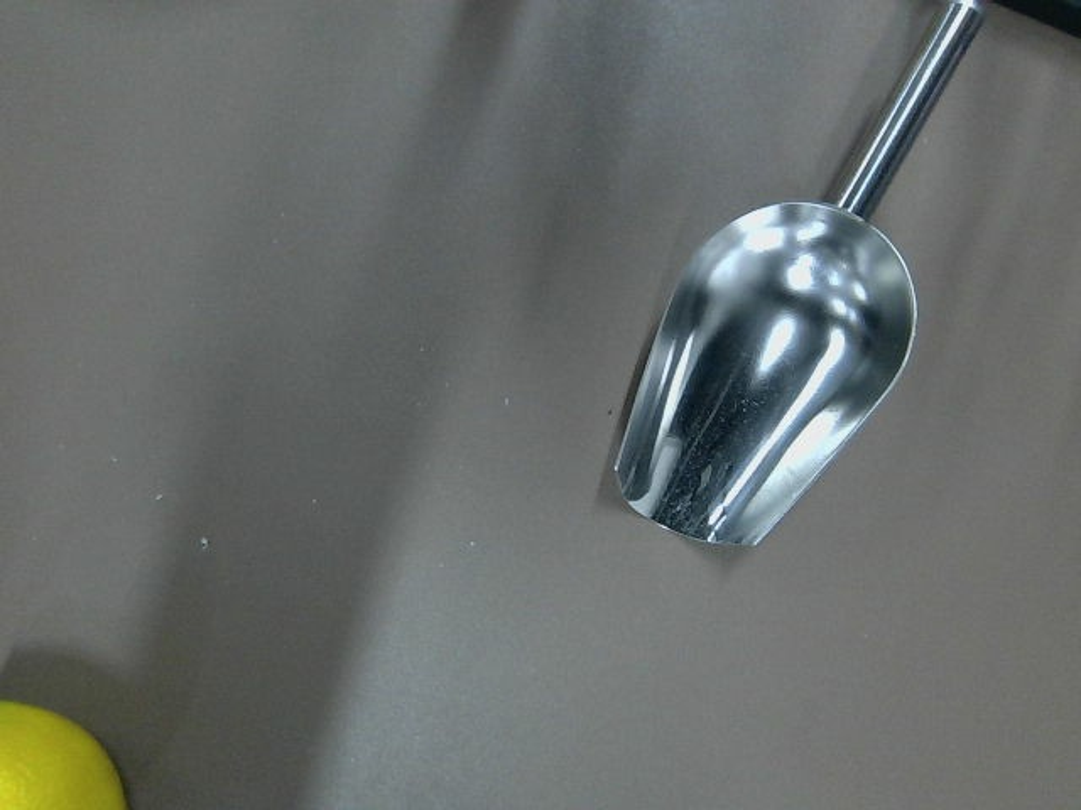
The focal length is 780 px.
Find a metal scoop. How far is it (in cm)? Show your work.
Position in the image: (782, 341)
Endpoints: (754, 211), (911, 341)
Apparent size = √((911 - 754)² + (341 - 211)²) = 204 px
Real size ≈ 8.1 cm
Depth = focal length × real size / apparent size = 780 × 8.1 / 204 = 31.0 cm
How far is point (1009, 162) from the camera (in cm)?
35.9
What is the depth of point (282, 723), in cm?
33.4
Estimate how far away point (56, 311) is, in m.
0.329
